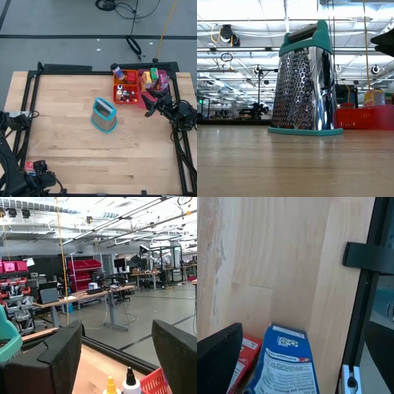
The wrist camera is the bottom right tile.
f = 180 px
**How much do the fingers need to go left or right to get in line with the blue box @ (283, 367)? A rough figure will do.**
1 centimeter left, roughly.

